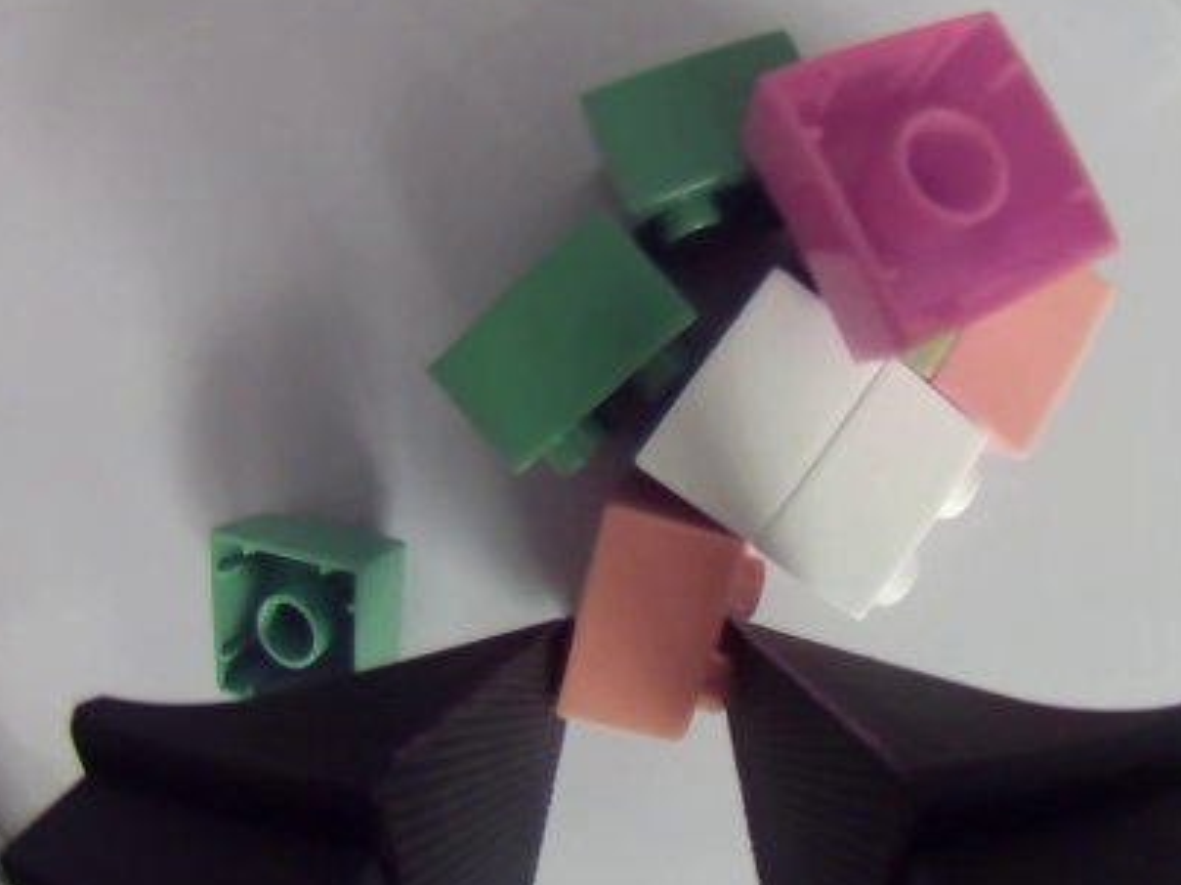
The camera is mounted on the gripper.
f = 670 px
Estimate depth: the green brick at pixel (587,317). 83 mm
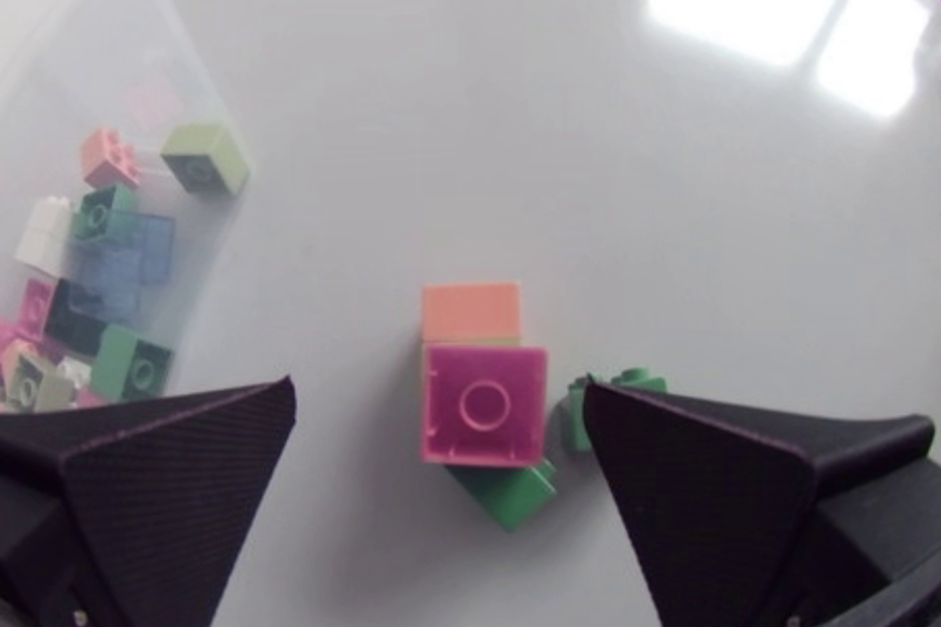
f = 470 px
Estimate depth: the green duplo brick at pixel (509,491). 125 mm
